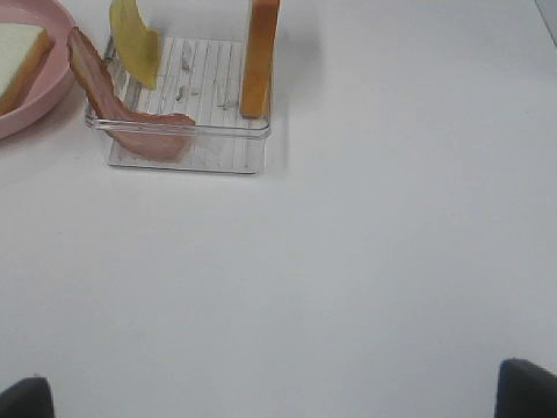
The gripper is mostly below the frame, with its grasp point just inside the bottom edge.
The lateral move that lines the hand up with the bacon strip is 7 cm to the left.
